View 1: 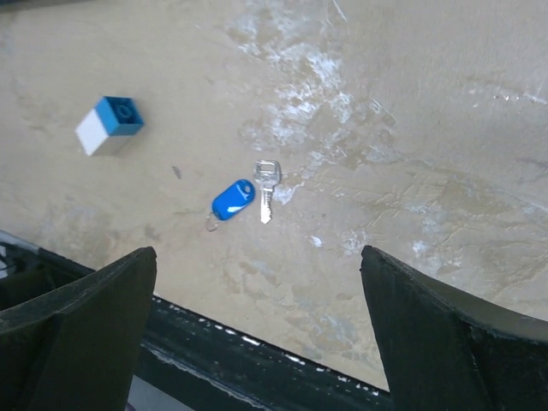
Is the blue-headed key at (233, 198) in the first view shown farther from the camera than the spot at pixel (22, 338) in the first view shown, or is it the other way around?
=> the blue-headed key at (233, 198) in the first view shown
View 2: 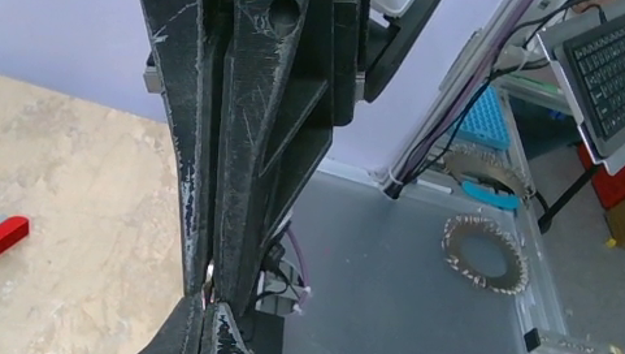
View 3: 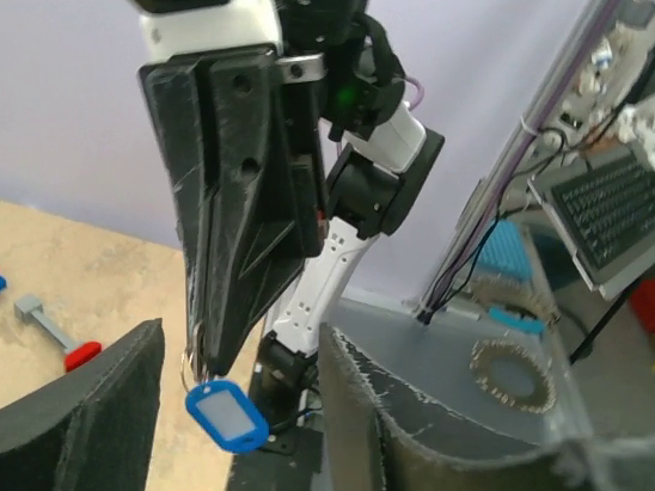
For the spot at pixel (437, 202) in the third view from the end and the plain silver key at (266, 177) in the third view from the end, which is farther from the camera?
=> the plain silver key at (266, 177) in the third view from the end
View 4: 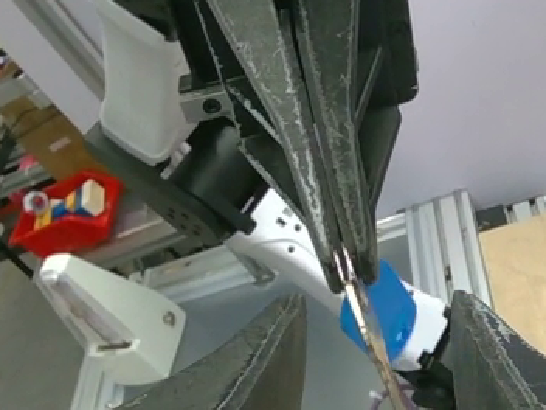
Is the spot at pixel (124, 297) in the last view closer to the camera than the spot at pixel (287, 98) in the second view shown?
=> no
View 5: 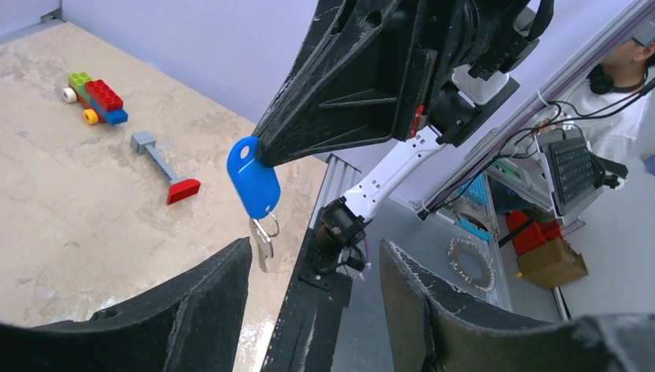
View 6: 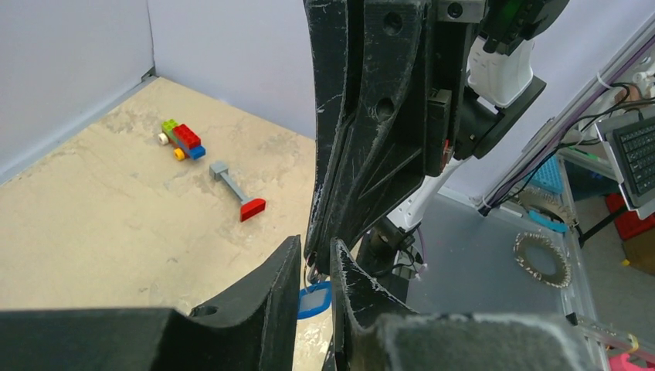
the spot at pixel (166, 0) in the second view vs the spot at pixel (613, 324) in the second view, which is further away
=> the spot at pixel (613, 324) in the second view
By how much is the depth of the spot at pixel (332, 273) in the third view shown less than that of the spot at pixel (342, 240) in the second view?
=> 25.1 cm
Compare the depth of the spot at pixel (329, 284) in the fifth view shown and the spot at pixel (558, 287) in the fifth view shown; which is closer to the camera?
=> the spot at pixel (329, 284) in the fifth view shown
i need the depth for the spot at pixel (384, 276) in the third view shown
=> approx. 102.0 cm
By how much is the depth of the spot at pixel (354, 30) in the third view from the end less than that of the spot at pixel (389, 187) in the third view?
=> 40.1 cm
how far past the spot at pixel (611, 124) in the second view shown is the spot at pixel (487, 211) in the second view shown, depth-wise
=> approx. 32.6 cm
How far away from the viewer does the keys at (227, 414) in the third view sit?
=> approx. 19.5 cm
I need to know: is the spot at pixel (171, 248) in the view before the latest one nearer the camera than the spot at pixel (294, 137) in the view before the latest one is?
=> no
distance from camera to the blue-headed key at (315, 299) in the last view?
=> approx. 16.4 cm
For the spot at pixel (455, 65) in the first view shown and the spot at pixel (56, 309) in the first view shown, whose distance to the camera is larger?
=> the spot at pixel (455, 65) in the first view shown
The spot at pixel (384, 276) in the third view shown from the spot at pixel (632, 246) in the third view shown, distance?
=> approx. 40.4 cm
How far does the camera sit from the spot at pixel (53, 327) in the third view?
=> approx. 74.0 cm
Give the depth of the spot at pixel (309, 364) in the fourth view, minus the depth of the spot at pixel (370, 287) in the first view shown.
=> 67.8 cm
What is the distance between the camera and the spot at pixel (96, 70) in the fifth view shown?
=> approx. 74.4 cm
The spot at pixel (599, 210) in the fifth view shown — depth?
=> approx. 249.1 cm
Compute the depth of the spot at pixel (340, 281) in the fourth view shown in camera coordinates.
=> approx. 16.2 cm
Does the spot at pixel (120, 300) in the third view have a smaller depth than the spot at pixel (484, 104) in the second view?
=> yes
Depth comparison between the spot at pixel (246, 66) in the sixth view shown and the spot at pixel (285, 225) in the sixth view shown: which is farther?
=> the spot at pixel (246, 66) in the sixth view shown
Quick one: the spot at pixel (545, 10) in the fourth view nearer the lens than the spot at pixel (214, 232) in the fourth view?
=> no
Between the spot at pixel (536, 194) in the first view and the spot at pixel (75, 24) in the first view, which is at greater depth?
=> the spot at pixel (75, 24) in the first view
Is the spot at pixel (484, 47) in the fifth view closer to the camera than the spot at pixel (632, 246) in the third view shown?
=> yes
